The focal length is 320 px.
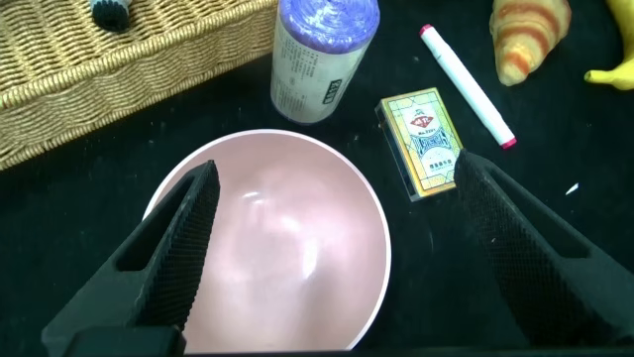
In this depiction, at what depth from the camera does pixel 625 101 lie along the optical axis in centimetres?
37.3

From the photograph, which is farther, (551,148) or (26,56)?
(551,148)

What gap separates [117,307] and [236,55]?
0.258m

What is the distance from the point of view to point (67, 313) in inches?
2.52

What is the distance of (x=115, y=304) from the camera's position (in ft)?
0.214

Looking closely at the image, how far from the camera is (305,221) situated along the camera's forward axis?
25.8 centimetres

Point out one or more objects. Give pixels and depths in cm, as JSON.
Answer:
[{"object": "bowl", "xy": [267, 247], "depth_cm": 25.1}]

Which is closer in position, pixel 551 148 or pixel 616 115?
pixel 551 148

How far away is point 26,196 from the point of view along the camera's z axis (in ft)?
0.780

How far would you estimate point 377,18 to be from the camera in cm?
19.9

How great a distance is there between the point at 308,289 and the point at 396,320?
7.9 cm

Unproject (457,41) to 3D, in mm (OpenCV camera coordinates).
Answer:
(162, -151, 352)

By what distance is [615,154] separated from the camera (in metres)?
0.348

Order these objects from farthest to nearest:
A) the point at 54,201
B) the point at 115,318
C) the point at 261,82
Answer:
1. the point at 261,82
2. the point at 54,201
3. the point at 115,318

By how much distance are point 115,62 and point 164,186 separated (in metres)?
0.093

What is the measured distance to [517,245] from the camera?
0.276 feet

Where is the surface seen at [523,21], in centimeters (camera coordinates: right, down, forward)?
(22.7, -16.6, 33.8)
